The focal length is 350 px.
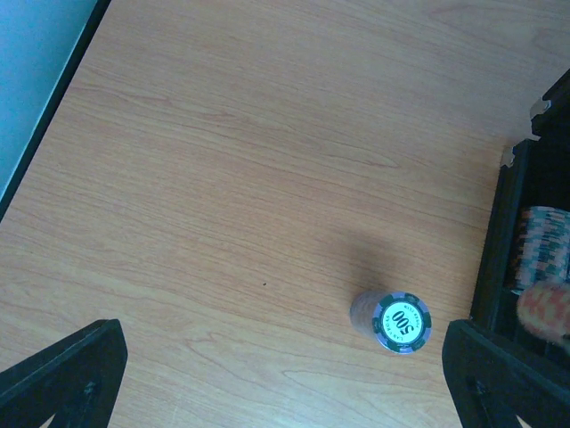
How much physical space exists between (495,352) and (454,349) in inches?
0.70

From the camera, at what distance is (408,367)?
0.290 m

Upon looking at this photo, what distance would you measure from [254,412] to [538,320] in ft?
0.715

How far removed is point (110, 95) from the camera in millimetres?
332

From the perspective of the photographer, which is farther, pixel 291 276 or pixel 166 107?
pixel 166 107

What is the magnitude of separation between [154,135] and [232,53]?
11.2 cm

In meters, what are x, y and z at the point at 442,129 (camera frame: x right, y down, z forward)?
(0.152, -0.081, 0.328)

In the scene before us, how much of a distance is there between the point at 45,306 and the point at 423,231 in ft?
1.102

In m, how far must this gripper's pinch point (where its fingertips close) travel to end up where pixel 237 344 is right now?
0.214

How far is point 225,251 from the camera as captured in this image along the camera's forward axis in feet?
1.004

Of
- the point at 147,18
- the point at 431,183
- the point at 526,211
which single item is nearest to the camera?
the point at 526,211

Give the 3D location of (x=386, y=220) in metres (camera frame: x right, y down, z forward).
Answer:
(0.095, 0.004, 0.312)

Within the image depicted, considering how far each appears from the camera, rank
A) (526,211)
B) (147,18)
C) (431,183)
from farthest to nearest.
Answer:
(147,18) → (431,183) → (526,211)

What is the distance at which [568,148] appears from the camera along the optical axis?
0.284 m

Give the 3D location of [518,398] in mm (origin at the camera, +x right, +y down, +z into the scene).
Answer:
(45, 35, 66)

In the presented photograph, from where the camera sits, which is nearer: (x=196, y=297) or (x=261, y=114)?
(x=196, y=297)

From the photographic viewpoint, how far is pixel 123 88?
0.333 meters

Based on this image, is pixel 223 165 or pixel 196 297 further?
pixel 223 165

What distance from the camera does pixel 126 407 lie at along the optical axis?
11.11 inches

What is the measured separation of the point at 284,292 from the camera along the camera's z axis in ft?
0.985

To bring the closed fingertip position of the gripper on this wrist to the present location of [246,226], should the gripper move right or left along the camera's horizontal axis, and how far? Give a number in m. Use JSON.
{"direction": "left", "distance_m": 0.032}

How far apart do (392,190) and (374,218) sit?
0.104 ft

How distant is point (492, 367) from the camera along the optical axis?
0.240 feet

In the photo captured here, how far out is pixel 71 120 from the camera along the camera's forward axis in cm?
32.7

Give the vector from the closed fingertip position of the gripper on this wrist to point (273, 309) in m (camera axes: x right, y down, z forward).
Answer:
(-0.007, 0.046, 0.202)

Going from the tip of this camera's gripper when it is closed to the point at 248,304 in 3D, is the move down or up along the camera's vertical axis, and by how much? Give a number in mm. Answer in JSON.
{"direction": "down", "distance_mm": 42}

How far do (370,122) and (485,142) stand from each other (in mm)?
111
